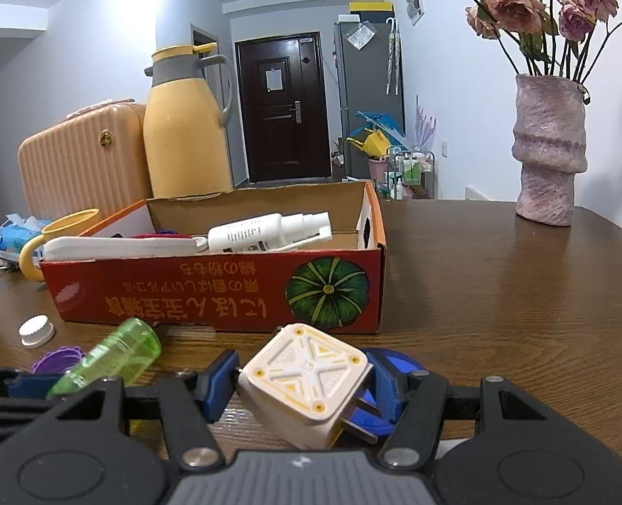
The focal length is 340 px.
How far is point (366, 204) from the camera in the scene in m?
0.391

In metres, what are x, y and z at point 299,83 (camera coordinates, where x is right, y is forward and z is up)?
(-0.146, 4.238, 2.296)

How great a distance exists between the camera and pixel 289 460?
0.052 metres

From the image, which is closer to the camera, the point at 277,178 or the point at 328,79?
the point at 328,79

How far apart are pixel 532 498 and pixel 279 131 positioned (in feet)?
15.736

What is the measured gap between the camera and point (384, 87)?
8.901 ft

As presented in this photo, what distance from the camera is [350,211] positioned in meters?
0.443

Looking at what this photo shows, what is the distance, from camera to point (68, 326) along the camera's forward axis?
282 millimetres

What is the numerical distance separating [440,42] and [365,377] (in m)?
1.957

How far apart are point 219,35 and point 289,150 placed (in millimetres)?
1891

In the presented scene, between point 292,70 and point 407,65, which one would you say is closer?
point 407,65

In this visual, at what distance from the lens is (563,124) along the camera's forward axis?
38.3 cm

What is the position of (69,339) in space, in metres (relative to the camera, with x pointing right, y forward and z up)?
(-0.232, 0.261, -0.080)

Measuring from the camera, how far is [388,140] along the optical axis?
99.06 inches

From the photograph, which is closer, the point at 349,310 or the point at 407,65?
the point at 349,310

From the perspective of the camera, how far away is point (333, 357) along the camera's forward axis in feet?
0.405

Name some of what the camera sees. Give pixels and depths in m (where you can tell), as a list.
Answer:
- white spray bottle [269,231]: 0.259 m
- blue lid [399,363]
- box [209,298]: 0.251 m

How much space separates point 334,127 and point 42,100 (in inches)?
141.20
